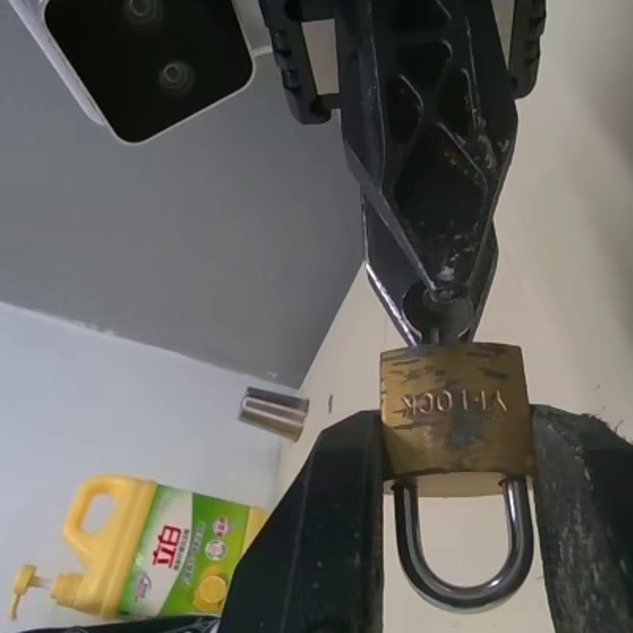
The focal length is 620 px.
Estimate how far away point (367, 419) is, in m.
0.096
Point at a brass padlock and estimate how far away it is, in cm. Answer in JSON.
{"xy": [455, 406], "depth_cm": 9.9}
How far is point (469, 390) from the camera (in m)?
0.101
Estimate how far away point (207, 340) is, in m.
0.894
